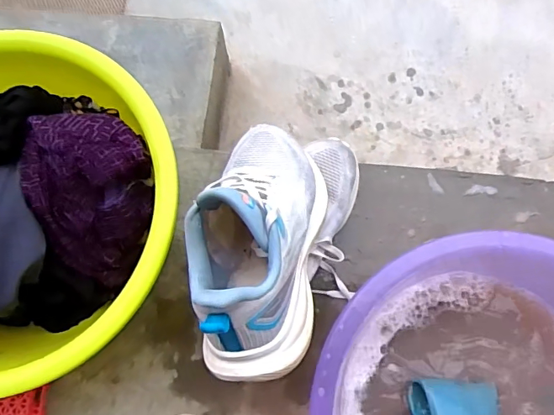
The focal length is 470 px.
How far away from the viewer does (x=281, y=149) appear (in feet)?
1.663

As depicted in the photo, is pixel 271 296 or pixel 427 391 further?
pixel 427 391

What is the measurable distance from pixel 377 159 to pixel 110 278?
0.603 metres

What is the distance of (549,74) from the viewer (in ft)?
3.192

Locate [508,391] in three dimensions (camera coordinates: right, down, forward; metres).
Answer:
(0.241, 0.191, 0.484)

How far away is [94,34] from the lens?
2.860 feet

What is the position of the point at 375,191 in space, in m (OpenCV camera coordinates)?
(0.121, -0.020, 0.579)

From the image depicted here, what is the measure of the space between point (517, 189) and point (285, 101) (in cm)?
54.5

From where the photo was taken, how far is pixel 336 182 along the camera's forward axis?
53.0 cm

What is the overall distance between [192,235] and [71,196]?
6.08 inches

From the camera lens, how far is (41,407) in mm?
542

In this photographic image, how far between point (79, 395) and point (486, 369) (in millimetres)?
452

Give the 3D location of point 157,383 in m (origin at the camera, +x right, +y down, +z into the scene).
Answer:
(-0.137, 0.203, 0.554)

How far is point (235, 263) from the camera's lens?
0.455 meters

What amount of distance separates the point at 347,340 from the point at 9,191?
37.0cm

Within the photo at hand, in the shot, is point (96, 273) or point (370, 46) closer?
point (96, 273)

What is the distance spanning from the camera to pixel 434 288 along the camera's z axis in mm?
505

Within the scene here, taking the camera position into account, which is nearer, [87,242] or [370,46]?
[87,242]

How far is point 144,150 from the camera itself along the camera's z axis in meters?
0.477

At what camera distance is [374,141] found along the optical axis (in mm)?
961

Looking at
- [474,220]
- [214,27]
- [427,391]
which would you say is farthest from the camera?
[214,27]

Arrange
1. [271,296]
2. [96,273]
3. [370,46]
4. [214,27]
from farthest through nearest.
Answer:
[370,46], [214,27], [96,273], [271,296]

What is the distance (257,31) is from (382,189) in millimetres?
611
